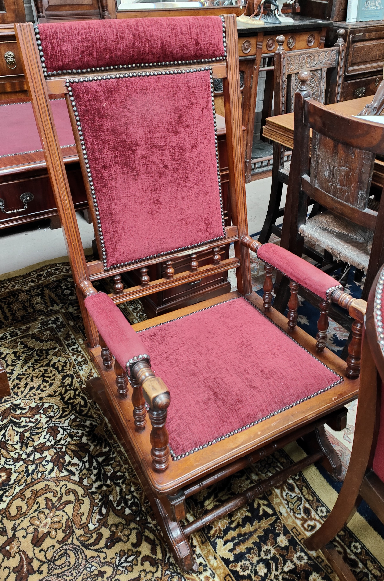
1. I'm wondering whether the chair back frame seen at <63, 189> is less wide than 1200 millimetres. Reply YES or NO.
YES
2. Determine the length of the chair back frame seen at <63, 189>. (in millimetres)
Lengthwise, the chair back frame seen at <63, 189> comes in at around 837 millimetres.
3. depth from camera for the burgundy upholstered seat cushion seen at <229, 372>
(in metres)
In camera coordinates, the burgundy upholstered seat cushion seen at <229, 372> has a depth of 1.369 metres.
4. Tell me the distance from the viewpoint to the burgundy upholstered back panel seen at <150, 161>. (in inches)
The camera sees the burgundy upholstered back panel seen at <150, 161> at a depth of 56.0 inches.
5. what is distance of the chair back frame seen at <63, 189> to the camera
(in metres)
The distance from the camera to the chair back frame seen at <63, 189> is 1.368 metres.
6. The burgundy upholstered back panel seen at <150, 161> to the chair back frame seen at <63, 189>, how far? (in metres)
The segment joining the burgundy upholstered back panel seen at <150, 161> and the chair back frame seen at <63, 189> has a length of 0.218 metres.
